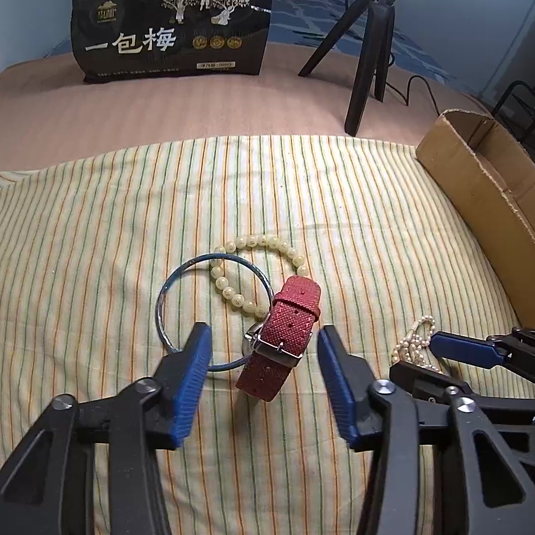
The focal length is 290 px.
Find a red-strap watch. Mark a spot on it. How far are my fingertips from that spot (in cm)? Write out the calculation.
Where the fingertips would meet: at (260, 333), depth ≈ 13.1 cm
Red-strap watch: at (279, 343), depth ≈ 11.3 cm
Forward = object depth - fingertip depth = 11.3 - 13.1 = -1.8 cm
Right of the fingertips ≈ 0.8 cm
Down from the fingertips ≈ 0.0 cm
Distance = √(forward² + right² + down²) = √((-1.8)² + 0.8² + 0.0²) = 2.0 cm
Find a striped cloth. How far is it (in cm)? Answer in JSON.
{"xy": [30, 280], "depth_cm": 15.2}
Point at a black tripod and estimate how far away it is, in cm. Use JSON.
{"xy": [376, 27], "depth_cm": 20.4}
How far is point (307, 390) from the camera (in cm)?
15.2
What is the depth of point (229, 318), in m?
0.167
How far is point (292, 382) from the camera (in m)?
0.154
